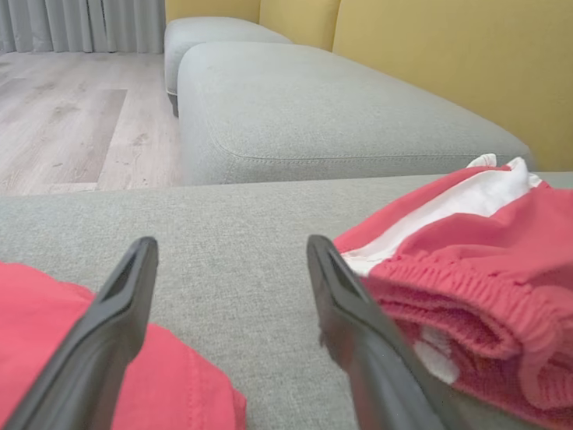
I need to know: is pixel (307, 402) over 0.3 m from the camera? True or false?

false

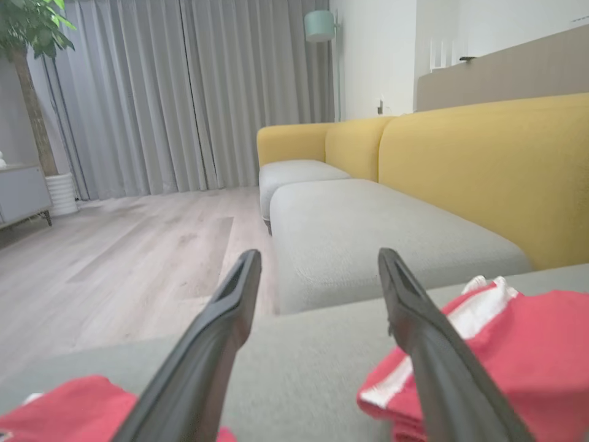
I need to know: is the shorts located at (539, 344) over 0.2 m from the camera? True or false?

true

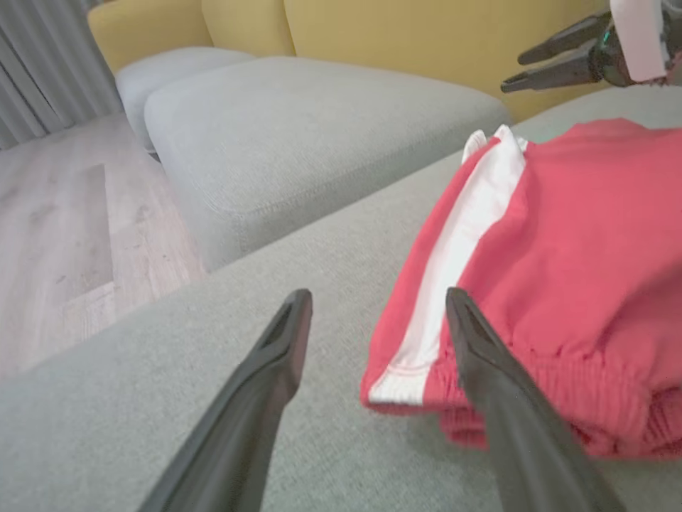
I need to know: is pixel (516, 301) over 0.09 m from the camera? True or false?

true

